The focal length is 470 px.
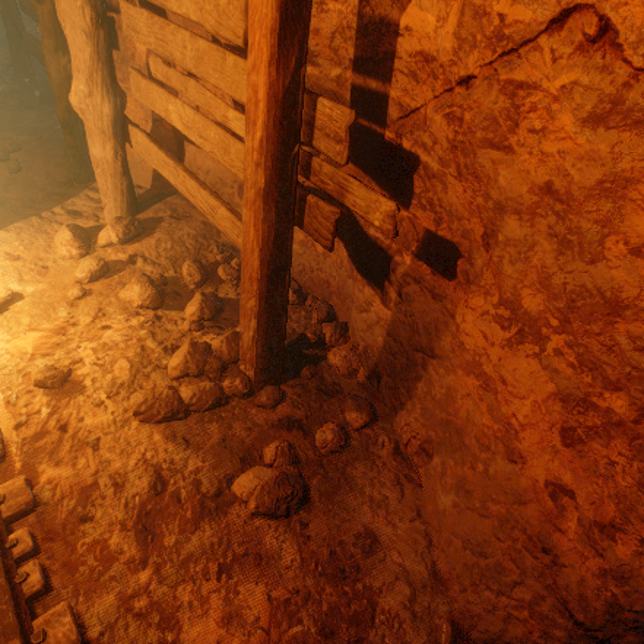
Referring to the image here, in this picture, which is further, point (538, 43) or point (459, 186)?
point (459, 186)

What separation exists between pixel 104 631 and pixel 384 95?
3.06 meters

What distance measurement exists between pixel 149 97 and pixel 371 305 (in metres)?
2.42

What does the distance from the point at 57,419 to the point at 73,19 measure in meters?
3.04

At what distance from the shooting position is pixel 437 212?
8.25ft

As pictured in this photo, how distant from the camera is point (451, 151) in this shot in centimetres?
224

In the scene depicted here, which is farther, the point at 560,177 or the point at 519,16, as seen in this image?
the point at 560,177

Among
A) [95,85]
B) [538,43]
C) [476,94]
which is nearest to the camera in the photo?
[538,43]

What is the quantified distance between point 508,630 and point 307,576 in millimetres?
993

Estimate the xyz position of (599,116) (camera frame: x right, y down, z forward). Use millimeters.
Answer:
(939, -708, 1610)

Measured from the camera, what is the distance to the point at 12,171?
5159 millimetres

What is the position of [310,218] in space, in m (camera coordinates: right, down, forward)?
(-0.07, -0.57, 2.48)

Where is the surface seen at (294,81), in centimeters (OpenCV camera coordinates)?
(-12, -105, 193)

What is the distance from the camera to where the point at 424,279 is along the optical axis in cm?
275

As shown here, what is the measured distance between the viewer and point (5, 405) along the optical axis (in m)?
2.98

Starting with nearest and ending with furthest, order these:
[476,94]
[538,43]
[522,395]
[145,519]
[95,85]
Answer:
[538,43] < [476,94] < [522,395] < [145,519] < [95,85]

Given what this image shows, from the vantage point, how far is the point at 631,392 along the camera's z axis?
72.5 inches

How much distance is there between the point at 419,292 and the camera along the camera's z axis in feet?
9.22

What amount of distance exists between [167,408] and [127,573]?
2.91 ft

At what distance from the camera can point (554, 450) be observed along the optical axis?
2.11 metres

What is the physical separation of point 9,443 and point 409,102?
10.1ft

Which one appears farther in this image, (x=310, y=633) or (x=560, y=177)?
(x=310, y=633)

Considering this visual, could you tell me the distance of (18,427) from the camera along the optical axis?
114 inches
